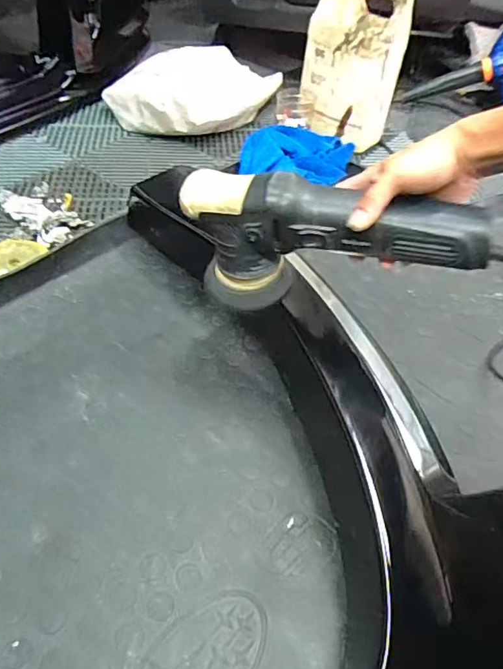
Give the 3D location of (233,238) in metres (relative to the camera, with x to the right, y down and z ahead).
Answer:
(-0.019, -0.100, 0.537)

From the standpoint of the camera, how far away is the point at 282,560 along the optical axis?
50.4 centimetres

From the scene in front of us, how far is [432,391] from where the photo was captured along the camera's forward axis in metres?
0.665

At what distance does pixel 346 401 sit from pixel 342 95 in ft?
2.310

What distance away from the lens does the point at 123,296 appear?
739mm

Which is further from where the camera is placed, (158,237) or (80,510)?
(158,237)

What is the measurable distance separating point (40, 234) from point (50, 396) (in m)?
0.299

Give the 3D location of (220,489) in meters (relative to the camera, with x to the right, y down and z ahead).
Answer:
(-0.033, 0.166, 0.554)

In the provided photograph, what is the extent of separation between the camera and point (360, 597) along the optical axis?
513 mm

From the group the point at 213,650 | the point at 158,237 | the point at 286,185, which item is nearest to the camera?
the point at 213,650

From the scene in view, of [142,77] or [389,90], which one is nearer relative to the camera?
[389,90]

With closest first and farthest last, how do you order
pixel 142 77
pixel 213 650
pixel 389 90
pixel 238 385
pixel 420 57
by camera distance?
pixel 213 650, pixel 238 385, pixel 389 90, pixel 142 77, pixel 420 57

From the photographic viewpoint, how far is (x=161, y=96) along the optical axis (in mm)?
1117

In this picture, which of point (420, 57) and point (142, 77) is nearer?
point (142, 77)

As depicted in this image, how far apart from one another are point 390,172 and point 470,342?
0.363 m

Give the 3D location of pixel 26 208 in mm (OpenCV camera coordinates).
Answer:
(-361, -202, 820)

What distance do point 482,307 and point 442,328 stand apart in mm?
82

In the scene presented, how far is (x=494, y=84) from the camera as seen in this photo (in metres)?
1.156

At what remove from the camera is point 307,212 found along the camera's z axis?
49.4 cm

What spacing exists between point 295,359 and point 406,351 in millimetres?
160

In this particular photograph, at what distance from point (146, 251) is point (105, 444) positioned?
0.335m

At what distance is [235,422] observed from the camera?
0.607 meters

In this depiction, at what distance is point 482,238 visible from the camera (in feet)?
1.513
